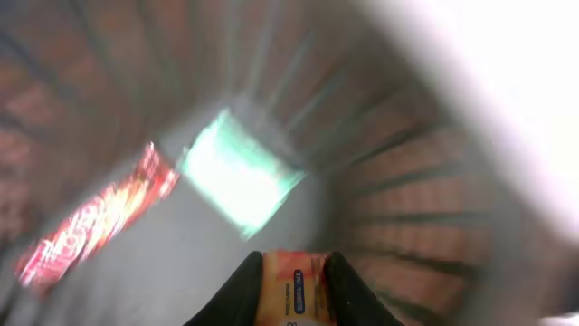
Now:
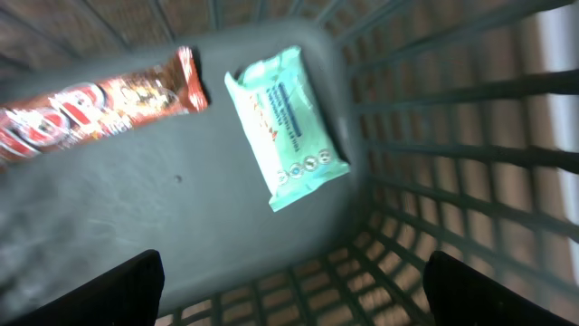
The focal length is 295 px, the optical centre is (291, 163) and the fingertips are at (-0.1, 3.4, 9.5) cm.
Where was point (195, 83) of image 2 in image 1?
[164, 168]
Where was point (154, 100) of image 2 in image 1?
[139, 189]
